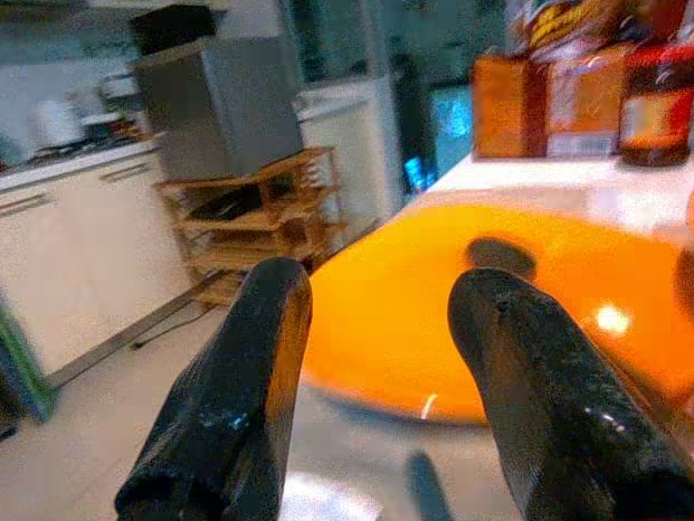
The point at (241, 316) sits 3 inches from the camera.
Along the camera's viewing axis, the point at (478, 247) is 12 inches out.
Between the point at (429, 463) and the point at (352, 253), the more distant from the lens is the point at (352, 253).
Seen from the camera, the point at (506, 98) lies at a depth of 21 inches.
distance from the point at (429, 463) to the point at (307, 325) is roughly 4 inches
